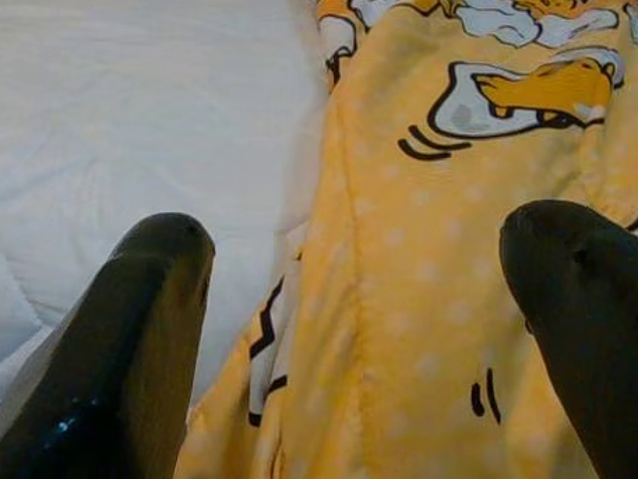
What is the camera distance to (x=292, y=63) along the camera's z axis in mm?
553

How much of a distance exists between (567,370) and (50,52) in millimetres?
589

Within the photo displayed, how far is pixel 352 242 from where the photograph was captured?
29.4 cm

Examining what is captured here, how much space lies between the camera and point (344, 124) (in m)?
0.356

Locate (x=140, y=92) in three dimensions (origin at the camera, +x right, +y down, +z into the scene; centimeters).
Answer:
(-15.6, -12.7, 48.4)

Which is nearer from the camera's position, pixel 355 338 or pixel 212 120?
pixel 355 338

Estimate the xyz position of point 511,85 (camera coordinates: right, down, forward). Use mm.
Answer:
(152, -121, 441)

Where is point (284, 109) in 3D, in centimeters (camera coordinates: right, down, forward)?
(-3.0, -10.8, 46.7)

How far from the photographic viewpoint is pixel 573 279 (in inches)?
3.22

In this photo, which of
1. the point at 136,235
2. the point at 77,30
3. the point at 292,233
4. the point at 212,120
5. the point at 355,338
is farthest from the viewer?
the point at 77,30

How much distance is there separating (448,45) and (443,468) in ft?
1.383

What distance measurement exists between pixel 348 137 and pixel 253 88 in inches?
7.33

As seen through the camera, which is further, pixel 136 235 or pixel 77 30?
pixel 77 30

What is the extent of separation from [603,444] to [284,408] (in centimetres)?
20.5

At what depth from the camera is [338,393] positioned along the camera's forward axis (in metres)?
0.268

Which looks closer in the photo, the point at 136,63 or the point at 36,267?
the point at 36,267

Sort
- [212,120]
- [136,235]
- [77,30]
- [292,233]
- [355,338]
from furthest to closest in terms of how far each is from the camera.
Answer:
[77,30], [212,120], [292,233], [355,338], [136,235]

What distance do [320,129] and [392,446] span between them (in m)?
0.252

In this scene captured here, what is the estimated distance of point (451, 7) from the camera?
652 millimetres

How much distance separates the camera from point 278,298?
0.304 m

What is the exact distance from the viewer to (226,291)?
0.323 meters

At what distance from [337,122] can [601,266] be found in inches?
11.63

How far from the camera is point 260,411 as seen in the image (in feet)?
0.946
